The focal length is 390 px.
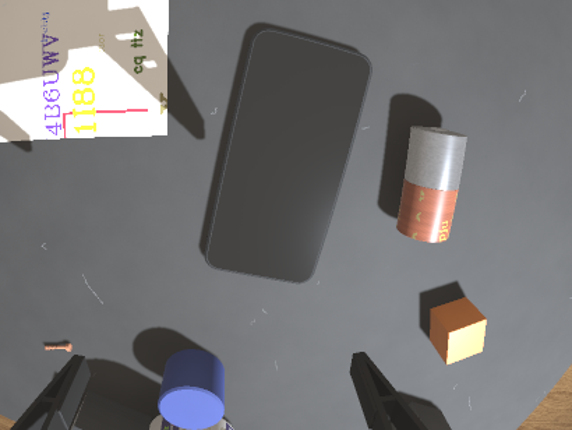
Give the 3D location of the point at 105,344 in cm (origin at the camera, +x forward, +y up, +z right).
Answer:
(24.5, -9.2, -12.7)

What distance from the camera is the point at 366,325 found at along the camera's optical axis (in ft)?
0.871

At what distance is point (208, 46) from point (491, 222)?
21.8cm

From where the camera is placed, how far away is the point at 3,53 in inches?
6.78

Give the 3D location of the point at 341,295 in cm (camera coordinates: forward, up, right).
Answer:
(25.3, -5.3, 3.7)

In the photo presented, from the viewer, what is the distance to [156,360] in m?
0.255

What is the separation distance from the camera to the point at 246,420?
0.285 meters

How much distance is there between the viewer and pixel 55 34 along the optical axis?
175 mm

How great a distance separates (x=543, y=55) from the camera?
0.705ft

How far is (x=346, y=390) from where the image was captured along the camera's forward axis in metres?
0.286

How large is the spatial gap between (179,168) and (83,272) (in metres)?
0.096

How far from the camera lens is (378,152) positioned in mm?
224

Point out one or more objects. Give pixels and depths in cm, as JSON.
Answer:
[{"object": "phone", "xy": [286, 155], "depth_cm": 20.9}, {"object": "battery", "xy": [431, 183], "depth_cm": 20.1}, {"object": "cylinder", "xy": [193, 390], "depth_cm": 21.8}, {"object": "bolt", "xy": [60, 346], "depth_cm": 23.8}, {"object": "block", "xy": [456, 330], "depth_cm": 24.0}]
